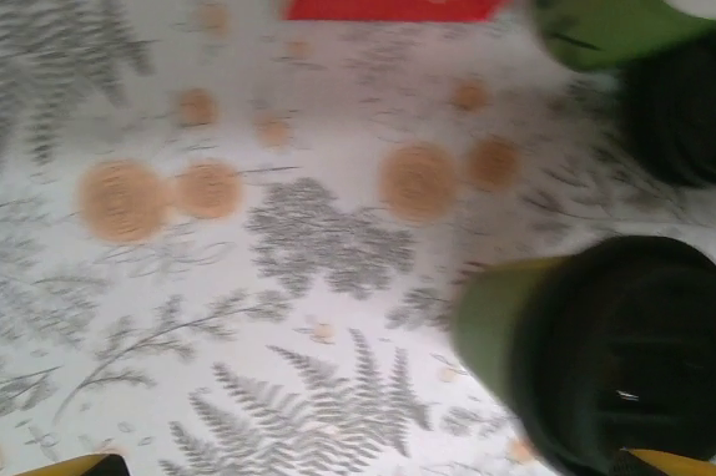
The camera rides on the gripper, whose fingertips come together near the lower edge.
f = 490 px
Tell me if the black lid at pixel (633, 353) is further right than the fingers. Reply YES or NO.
YES
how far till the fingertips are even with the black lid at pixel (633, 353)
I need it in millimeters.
57 mm
